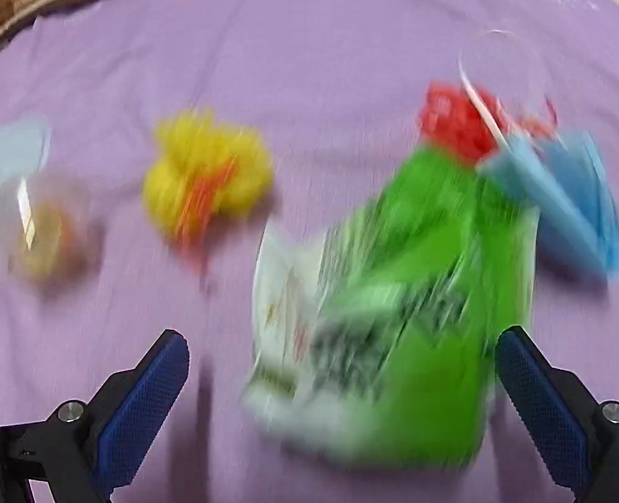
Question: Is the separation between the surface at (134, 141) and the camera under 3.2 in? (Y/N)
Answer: N

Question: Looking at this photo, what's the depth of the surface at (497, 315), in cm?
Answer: 9.2

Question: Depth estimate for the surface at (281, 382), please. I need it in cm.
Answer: 8.9

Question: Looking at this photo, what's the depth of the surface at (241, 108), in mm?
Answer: 200

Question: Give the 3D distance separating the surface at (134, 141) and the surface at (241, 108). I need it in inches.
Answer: 2.6

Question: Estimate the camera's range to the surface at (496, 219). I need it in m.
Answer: 0.096

